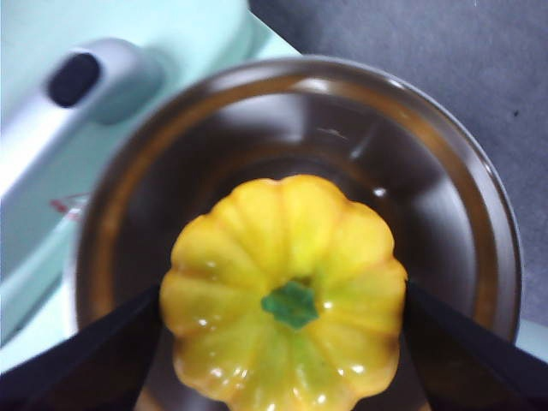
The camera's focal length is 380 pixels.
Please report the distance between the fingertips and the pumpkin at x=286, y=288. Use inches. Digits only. 1.1
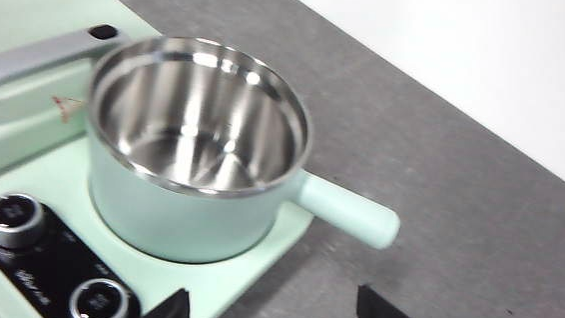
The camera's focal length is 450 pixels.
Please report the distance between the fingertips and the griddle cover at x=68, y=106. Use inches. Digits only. 11.6
